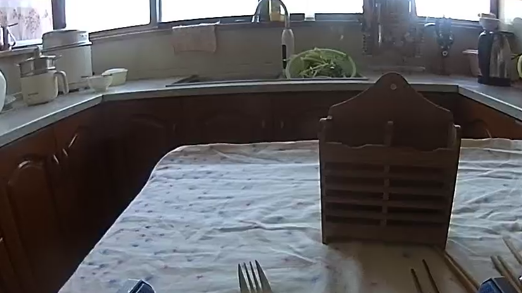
[request] Calculate the distance from the steel fork @ (255, 291) to the wooden slatted utensil holder @ (389, 146). I need it in centimetres. Roughly is fine.
[reply] ~19 centimeters
[request] teleop here, will the wooden slatted utensil holder fit between the pads at 30 centimeters open? (yes/no)
[reply] Yes
